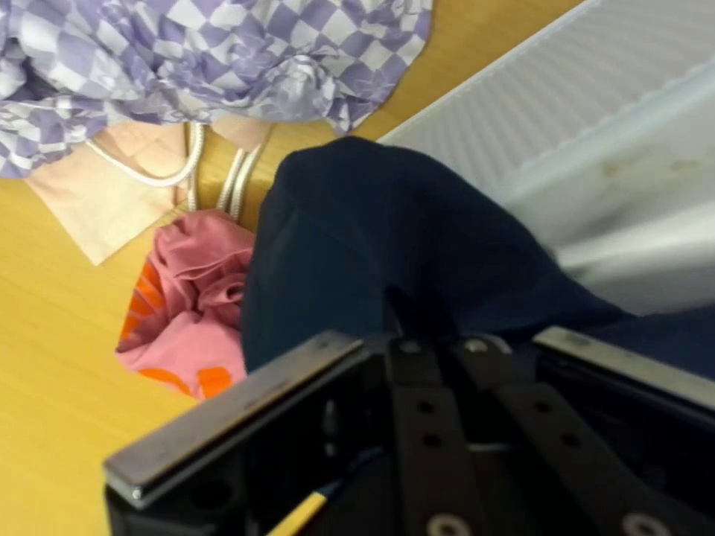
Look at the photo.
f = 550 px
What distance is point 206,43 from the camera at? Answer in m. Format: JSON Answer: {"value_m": 0.261}
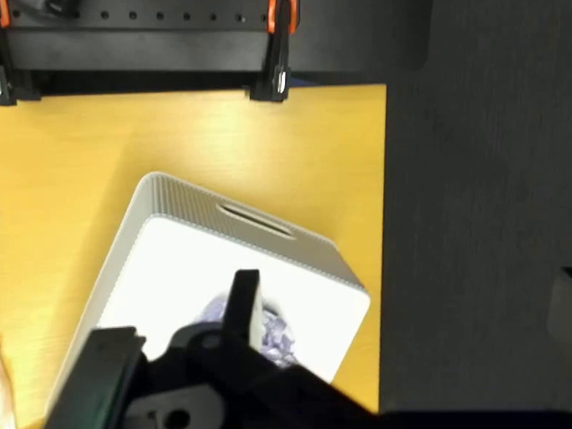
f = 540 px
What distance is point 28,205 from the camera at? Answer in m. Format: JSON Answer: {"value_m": 0.658}
